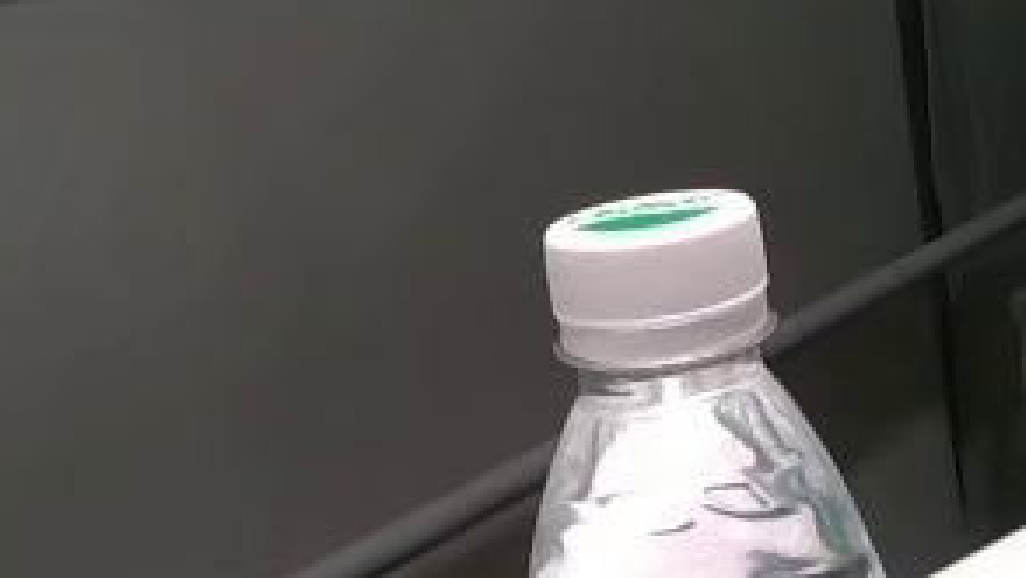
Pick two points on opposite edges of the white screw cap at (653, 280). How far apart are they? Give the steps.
Real size ≈ 3.1 cm
Edges: (550, 298), (764, 262)
Size in the image = √((764 - 550)² + (298 - 262)²) = 217 px
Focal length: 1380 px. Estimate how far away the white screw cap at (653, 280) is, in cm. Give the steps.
Distance from the camera = focal length × real size / size in the image = 1380 × 3.1 / 217 = 19.7 cm
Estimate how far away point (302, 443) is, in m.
0.948
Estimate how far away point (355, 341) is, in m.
0.963
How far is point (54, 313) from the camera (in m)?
0.823
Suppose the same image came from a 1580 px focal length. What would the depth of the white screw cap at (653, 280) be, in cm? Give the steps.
Distance from the camera = focal length × real size / size in the image = 1580 × 3.1 / 217 = 22.6 cm
